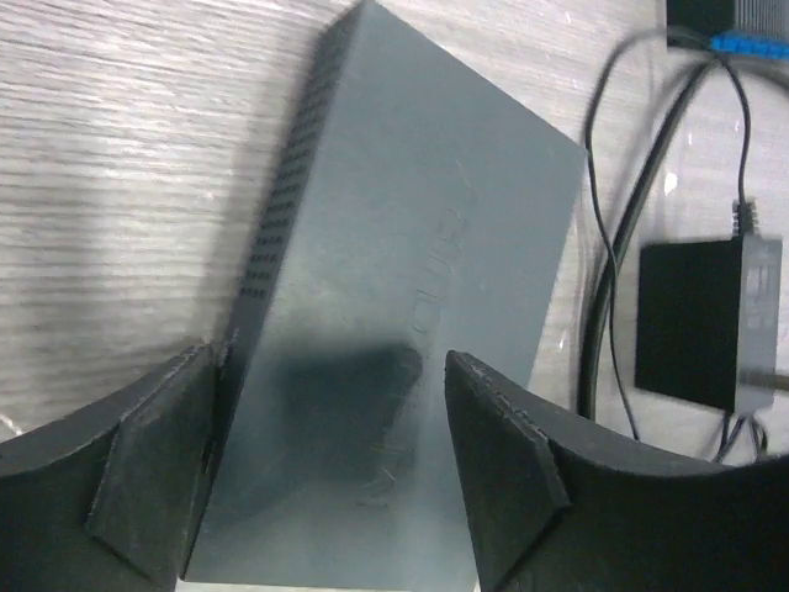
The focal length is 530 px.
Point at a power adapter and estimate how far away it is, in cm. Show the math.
Location: (709, 280)
Opposite edges: (694, 242), (727, 412)
Apparent span = √((727 - 694)² + (412 - 242)²) = 173 px
Real span ≈ 7.1 cm
Distance = focal length × real span / apparent span = 530 × 7.1 / 173 = 21.8 cm
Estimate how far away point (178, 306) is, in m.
0.15
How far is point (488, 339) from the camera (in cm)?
17.0
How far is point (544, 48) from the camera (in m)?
0.21
